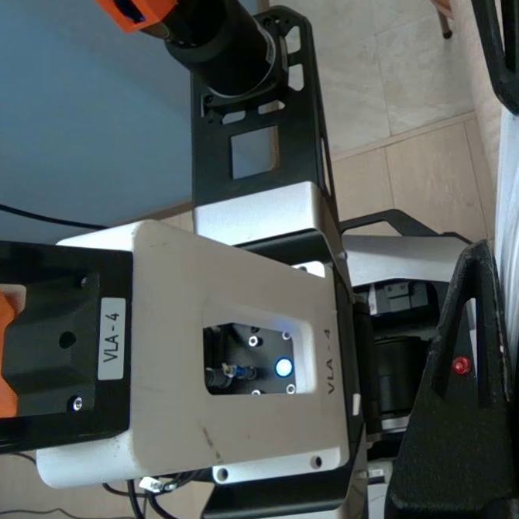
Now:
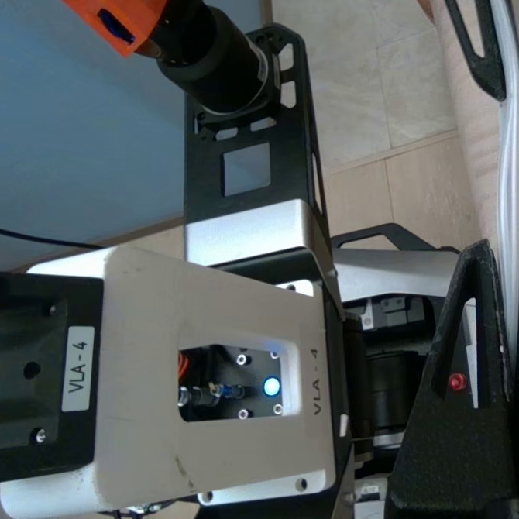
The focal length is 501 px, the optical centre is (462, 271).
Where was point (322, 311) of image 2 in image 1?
[333, 293]
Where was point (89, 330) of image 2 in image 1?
[121, 301]
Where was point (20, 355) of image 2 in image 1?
[55, 325]
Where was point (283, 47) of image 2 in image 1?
[289, 30]
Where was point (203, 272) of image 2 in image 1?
[223, 249]
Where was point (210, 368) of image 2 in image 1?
[222, 349]
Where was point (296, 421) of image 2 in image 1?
[311, 398]
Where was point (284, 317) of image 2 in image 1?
[298, 297]
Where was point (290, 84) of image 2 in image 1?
[298, 66]
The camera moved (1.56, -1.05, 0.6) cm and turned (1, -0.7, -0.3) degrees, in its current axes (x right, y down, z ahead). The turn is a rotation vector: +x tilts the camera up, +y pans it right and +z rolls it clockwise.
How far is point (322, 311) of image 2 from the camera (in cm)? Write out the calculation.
Same point in image 1: (333, 293)
Lens distortion: small
With the camera's turn undone = (333, 293) rotated by (-1, 0.7, 0.3) degrees = (339, 301)
Parallax in x = 339 - 322 = 17 px
Pixels from centre = 339 - 462 = -123 px
Depth = (focal length × move right - pixels from centre × move ahead) / parallax = (501 × 1.56 - (-123) × 0.6) / 17 = (781.56 - (-73.8)) / 17 = 855.36 / 17 = 50.3 cm
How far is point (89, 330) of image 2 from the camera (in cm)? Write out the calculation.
Same point in image 1: (121, 301)
Lens distortion: too large to triangulate
Depth ≈ 24.4 cm
